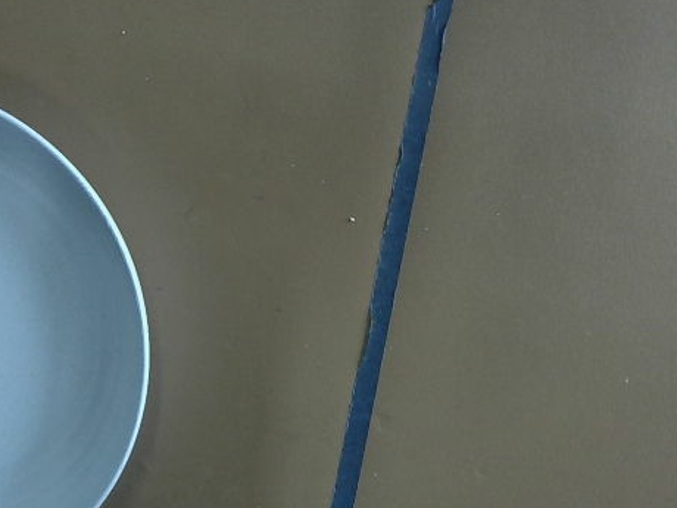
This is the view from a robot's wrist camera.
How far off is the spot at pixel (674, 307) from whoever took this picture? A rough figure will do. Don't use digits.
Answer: Twelve inches
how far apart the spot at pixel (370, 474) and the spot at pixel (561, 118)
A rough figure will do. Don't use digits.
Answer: Seven inches
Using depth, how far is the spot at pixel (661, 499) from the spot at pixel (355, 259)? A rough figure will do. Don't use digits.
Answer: Seven inches
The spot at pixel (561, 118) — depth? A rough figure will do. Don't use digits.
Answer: Eleven inches
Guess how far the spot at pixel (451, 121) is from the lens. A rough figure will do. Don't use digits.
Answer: Eleven inches
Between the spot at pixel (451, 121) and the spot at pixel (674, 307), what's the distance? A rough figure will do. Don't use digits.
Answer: Five inches
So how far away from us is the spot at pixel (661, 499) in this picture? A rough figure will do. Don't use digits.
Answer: Twelve inches
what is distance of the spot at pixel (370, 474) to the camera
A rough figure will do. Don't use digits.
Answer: Twelve inches
